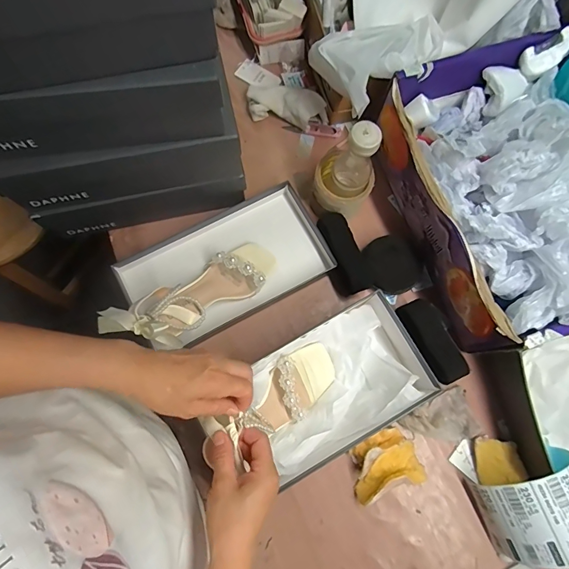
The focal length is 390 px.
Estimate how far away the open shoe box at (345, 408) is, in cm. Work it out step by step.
Edge pixels: (280, 485), (441, 384)
True span ≈ 26.7 cm
Apparent span = sqrt((441 - 280)^2 + (485 - 384)^2) = 190 px
Depth = focal length * true span / apparent span = 390 * 26.7 / 190 = 54.8 cm
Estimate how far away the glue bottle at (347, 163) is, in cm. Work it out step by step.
Edge pixels: (362, 120), (345, 218)
True span ≈ 14.2 cm
Apparent span = sqrt((362 - 345)^2 + (218 - 120)^2) = 99 px
Depth = focal length * true span / apparent span = 390 * 14.2 / 99 = 55.9 cm
